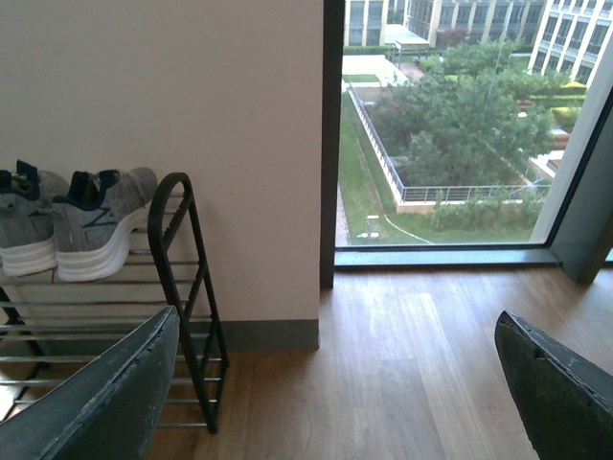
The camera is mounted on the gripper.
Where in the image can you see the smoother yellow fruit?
Not in the image.

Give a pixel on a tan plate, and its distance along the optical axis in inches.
Tan plate not visible.

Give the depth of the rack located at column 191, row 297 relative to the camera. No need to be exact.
27 inches.

